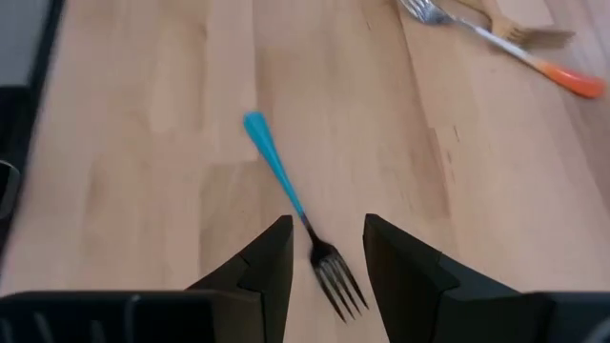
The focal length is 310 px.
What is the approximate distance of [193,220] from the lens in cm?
23.1

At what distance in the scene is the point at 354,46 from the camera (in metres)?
0.28

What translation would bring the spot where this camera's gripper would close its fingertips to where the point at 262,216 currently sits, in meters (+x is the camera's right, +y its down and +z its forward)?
(-0.041, 0.013, 0.120)

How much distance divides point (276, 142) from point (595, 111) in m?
0.26

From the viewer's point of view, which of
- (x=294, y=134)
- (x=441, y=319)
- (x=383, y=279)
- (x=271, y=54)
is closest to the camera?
(x=441, y=319)

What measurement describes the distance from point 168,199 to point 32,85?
179 mm

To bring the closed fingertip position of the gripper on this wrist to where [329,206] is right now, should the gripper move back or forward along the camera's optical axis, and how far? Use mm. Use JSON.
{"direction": "forward", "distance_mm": 121}

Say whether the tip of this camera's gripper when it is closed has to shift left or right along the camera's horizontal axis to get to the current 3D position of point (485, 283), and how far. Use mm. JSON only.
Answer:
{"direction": "right", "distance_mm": 26}

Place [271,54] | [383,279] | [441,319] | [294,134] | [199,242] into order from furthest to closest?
1. [271,54]
2. [294,134]
3. [199,242]
4. [383,279]
5. [441,319]

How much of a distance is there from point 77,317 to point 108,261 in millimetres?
226

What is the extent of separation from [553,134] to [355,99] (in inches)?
6.21

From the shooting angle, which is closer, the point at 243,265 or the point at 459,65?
the point at 243,265

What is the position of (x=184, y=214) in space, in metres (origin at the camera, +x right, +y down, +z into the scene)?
(-0.089, 0.031, 0.233)

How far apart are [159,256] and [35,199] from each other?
0.12m

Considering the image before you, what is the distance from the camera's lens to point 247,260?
0.07 meters

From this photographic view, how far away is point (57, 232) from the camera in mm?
232

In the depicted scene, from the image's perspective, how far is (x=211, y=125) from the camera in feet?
0.85

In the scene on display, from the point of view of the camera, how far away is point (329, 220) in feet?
0.74

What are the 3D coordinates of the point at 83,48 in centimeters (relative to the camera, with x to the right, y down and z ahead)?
(-21.0, -12.0, 29.4)

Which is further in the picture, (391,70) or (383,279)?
(391,70)

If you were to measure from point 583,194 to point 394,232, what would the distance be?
0.22 m

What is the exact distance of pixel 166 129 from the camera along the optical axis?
0.26m

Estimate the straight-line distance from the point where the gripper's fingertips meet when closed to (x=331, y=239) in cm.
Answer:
11.7

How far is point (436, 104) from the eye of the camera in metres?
0.26

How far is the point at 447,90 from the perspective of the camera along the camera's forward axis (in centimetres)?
25.9

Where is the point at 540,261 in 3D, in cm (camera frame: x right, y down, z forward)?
(16.3, 6.0, 21.0)

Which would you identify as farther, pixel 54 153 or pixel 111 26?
pixel 111 26
